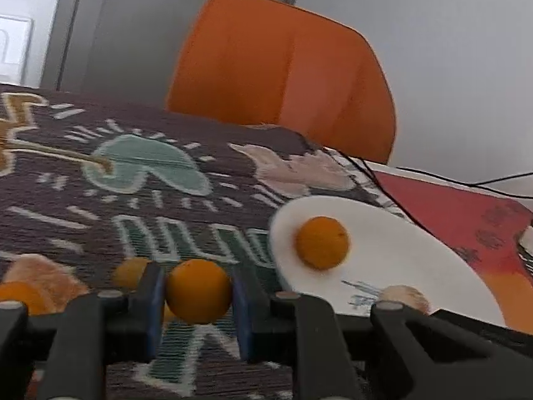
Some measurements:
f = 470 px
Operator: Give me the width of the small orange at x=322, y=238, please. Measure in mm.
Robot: About 41 mm across.
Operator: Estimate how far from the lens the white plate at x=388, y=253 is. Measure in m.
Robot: Looks like 0.384 m.
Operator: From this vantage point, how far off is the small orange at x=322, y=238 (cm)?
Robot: Estimated at 34.0 cm.
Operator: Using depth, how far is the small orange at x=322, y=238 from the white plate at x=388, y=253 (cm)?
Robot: The distance is about 8.9 cm.
